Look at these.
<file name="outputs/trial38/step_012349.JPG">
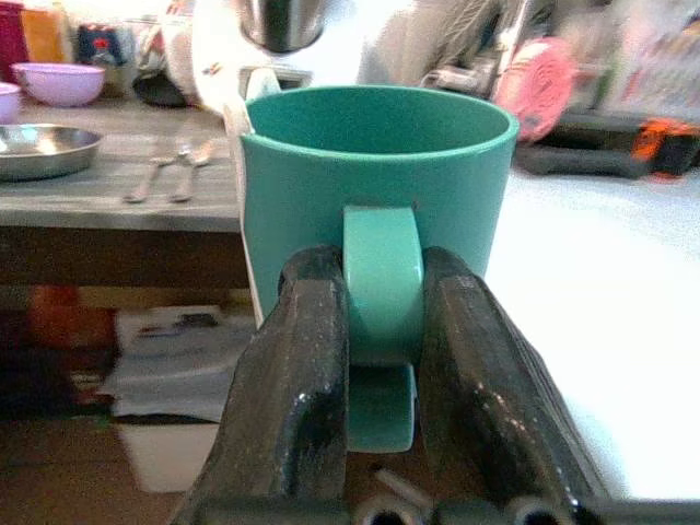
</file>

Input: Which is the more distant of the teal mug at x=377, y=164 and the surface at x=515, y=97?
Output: The surface at x=515, y=97.
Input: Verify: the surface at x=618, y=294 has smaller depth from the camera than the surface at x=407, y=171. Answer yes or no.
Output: No.
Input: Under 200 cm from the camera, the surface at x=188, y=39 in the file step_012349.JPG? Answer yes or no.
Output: Yes.
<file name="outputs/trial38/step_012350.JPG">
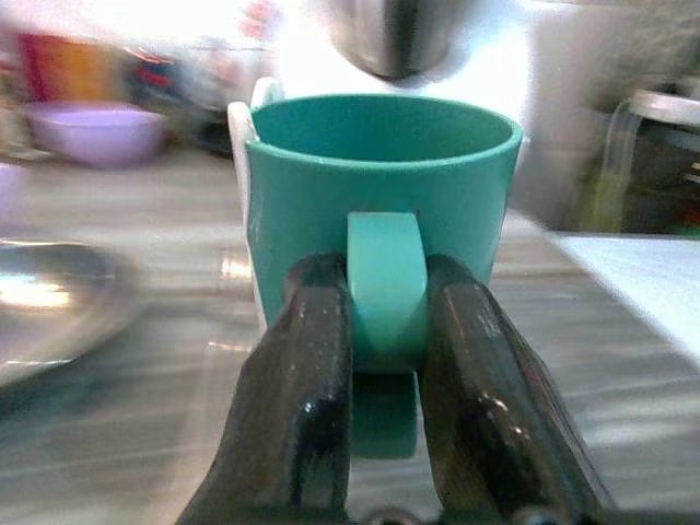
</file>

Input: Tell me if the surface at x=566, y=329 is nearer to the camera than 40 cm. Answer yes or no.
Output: Yes.
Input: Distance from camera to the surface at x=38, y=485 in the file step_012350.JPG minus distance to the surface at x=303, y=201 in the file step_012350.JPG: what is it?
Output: Approx. 6.3 cm.
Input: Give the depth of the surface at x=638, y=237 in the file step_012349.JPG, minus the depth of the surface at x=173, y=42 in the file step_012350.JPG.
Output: -24.0 cm.
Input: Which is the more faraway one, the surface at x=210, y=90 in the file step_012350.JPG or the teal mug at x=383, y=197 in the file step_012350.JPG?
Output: The surface at x=210, y=90 in the file step_012350.JPG.
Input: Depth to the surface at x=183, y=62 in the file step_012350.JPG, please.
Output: Approx. 68.9 cm.
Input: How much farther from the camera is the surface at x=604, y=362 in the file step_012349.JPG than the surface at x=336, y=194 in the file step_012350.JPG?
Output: 15.6 cm.
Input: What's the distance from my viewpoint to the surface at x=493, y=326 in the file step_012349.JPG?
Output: Approx. 6.6 cm.
